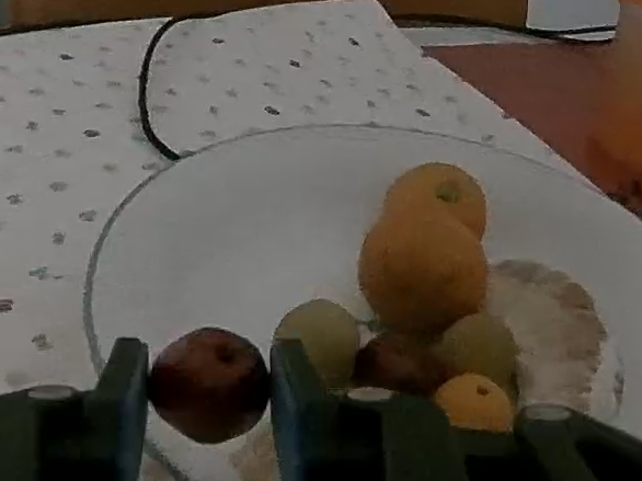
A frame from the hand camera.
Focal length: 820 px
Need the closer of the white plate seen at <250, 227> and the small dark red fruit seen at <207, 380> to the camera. small dark red fruit
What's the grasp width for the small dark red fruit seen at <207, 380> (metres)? 0.021
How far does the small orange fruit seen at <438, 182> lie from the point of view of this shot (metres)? 0.280
